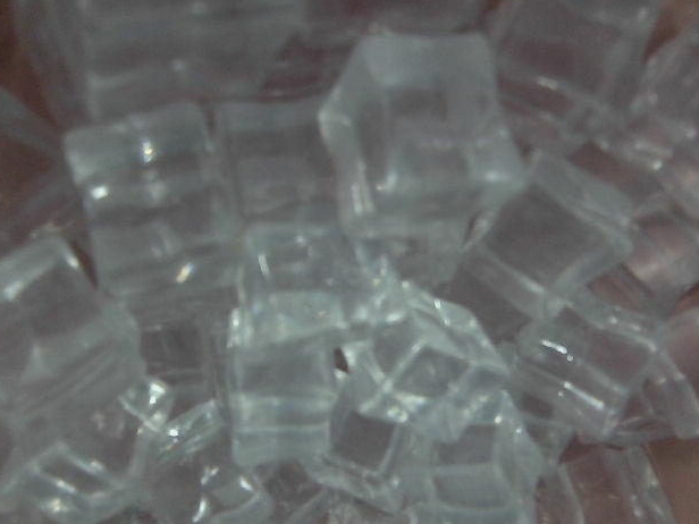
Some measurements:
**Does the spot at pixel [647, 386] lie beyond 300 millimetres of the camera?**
no

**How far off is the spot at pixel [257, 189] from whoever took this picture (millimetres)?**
about 80 millimetres

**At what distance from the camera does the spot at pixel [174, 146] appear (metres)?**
about 0.078 metres

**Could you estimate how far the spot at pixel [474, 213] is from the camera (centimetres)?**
about 8.3 centimetres

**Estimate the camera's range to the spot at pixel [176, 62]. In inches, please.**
about 2.8 inches

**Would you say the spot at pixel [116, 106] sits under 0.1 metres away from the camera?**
yes

